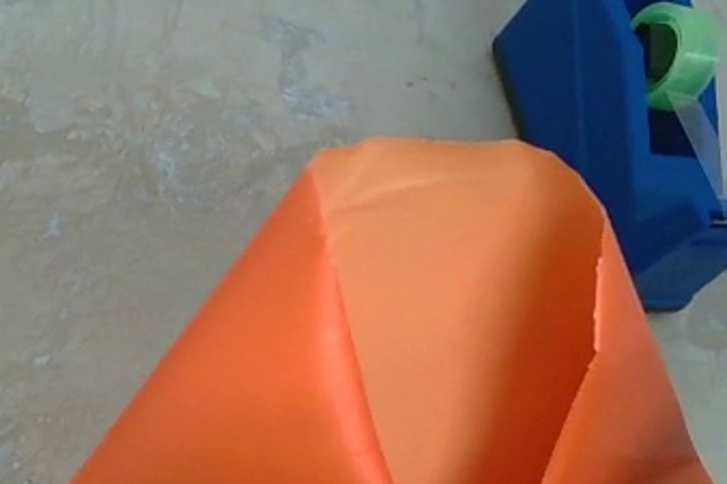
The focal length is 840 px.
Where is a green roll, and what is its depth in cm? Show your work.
Position in the image: (680, 39)
Edge pixels: (676, 5), (676, 108)
Apparent span = 108 − 5 = 103 px
Actual span ≈ 4.3 cm
Distance = focal length × actual span / apparent span = 840 × 4.3 / 103 = 35.1 cm
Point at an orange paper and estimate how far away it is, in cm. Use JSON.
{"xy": [418, 383], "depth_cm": 11.2}
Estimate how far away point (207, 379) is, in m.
0.098
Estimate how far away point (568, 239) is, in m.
0.110
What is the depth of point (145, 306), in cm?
30.0
